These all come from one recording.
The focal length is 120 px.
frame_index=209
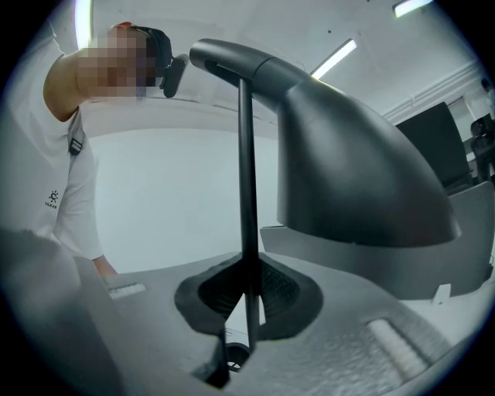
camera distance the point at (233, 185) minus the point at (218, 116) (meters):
-0.46
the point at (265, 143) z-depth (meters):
2.39
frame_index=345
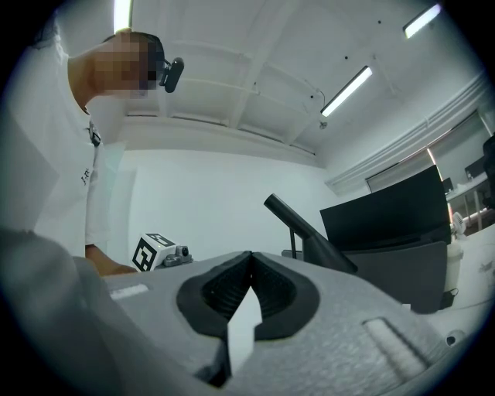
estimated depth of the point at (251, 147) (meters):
2.54
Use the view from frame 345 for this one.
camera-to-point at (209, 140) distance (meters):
2.21
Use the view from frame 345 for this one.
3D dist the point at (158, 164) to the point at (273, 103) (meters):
2.61
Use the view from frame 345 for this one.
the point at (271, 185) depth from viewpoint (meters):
2.17
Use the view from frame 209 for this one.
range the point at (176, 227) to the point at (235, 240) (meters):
0.73
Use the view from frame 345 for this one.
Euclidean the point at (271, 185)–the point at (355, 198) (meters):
2.65
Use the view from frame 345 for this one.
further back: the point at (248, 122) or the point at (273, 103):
point at (248, 122)
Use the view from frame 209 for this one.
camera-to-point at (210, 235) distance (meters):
1.31
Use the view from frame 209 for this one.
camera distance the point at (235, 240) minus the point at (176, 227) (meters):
0.27
